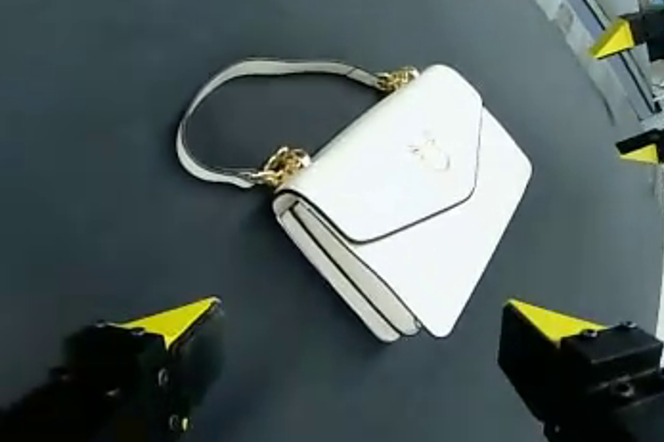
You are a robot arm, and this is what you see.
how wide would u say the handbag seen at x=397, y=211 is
Roughly 23.5 cm
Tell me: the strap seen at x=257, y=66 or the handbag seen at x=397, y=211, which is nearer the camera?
The handbag
